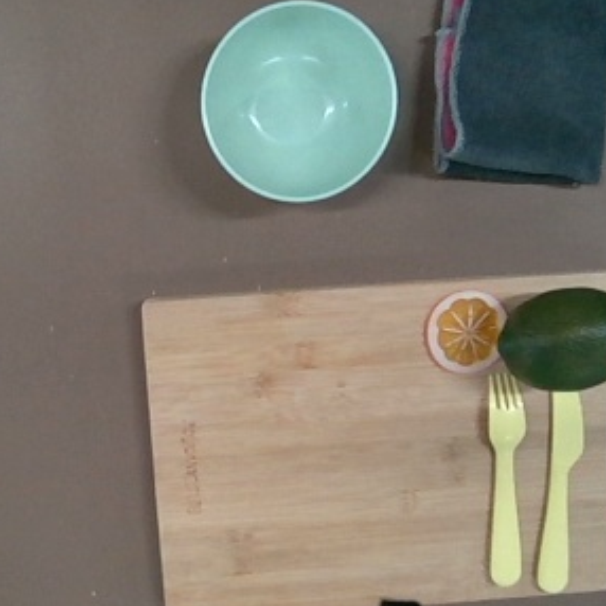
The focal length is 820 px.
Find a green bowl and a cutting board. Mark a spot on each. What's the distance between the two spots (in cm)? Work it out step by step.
Green bowl: at (299, 83), depth: about 53.4 cm
Cutting board: at (327, 460), depth: about 58.0 cm
Difference in the image plane: about 25.5 cm
Depth difference = 58.0 - 53.4 = 4.6 cm
Total distance = sqrt(difference in the image plane^2 + depth difference^2) = sqrt(25.5^2 + 4.6^2) = 25.9 cm
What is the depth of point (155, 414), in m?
0.574
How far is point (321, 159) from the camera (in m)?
0.534
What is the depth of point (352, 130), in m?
0.526
